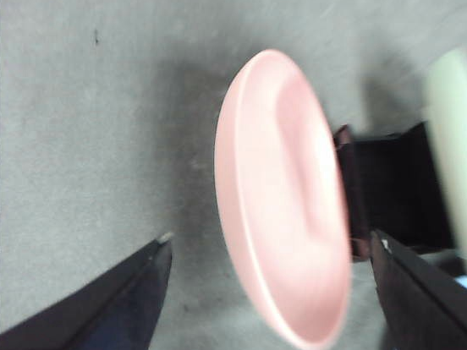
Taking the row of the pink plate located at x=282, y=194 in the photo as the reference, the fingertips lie below it.
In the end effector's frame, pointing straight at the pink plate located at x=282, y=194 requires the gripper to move down.
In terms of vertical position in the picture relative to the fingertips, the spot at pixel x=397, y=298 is further down.
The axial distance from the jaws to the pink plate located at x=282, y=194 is 6.4 in.
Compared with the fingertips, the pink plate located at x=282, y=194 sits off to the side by 0.3 in right.
